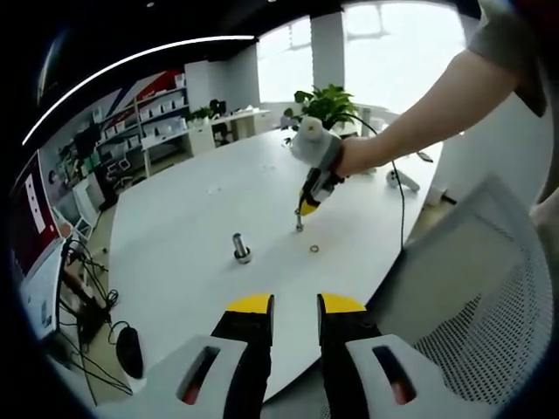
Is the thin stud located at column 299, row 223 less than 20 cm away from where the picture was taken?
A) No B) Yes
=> A) No
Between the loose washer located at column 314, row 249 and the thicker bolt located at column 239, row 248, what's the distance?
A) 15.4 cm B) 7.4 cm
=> A) 15.4 cm
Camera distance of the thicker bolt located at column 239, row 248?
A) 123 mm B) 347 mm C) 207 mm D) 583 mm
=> B) 347 mm
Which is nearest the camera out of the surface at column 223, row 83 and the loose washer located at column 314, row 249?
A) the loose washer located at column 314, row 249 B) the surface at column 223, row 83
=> A) the loose washer located at column 314, row 249
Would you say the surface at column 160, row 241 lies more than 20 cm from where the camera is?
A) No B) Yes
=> B) Yes
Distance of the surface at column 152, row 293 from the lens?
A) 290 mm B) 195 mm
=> A) 290 mm
